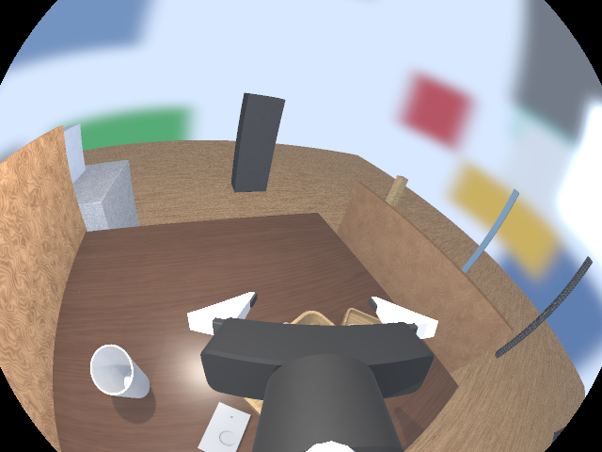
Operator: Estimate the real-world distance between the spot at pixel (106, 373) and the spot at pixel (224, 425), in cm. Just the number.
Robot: 21.0
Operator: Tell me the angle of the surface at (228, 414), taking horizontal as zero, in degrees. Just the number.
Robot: 3
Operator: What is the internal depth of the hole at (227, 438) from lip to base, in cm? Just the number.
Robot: 0.5
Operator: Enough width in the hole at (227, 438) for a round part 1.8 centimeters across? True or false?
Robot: true
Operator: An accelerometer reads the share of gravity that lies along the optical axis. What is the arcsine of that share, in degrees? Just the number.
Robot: 34
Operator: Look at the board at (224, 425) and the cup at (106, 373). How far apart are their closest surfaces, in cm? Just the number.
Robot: 11.9
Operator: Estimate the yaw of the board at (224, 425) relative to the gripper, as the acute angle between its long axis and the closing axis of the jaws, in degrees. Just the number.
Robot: 78
